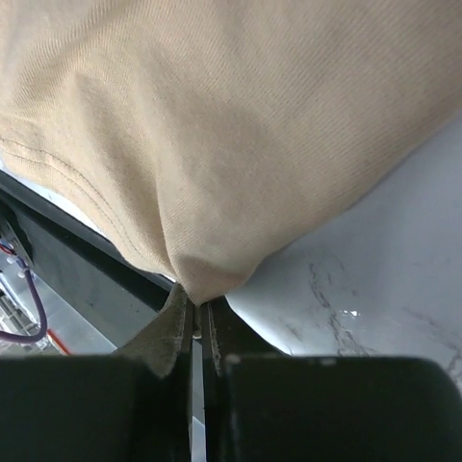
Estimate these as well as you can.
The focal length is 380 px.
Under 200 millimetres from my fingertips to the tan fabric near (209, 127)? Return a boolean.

True

